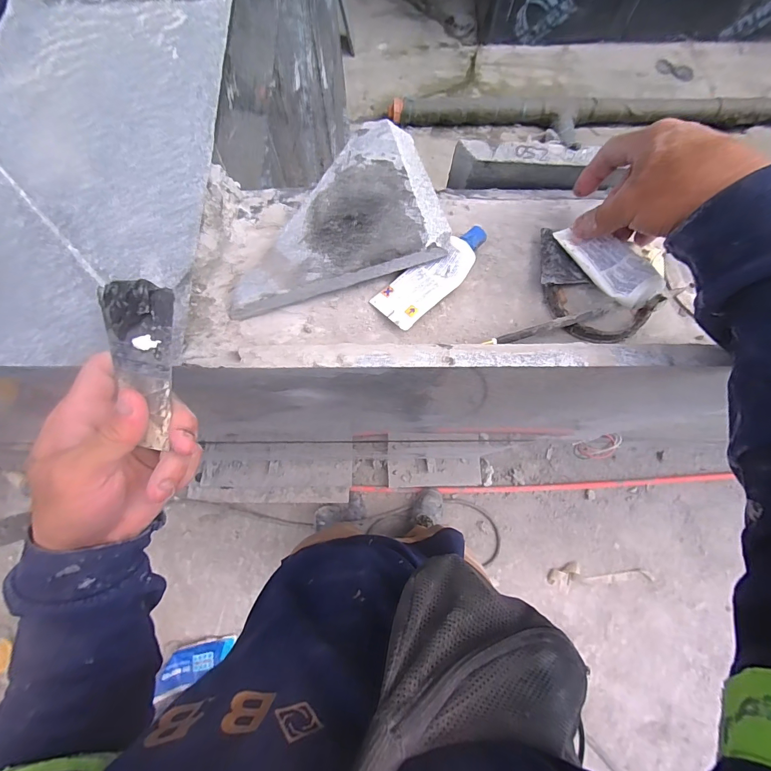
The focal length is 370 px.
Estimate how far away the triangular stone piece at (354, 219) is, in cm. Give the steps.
Edges: (229, 304), (451, 233)
Physical size ≈ 20.0 cm
Size in pixels = √((451 − 229)² + (304 − 233)²) = 233 px
Depth = focal length × physical size / size in pixels = 370 × 20.0 / 233 = 31.8 cm
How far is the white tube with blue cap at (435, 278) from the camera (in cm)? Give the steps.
Edges: (384, 316), (484, 230)
Physical size ≈ 11.2 cm
Size in pixels = √((484 − 384)² + (316 − 230)²) = 132 px
Depth = focal length × physical size / size in pixels = 370 × 11.2 / 132 = 31.4 cm
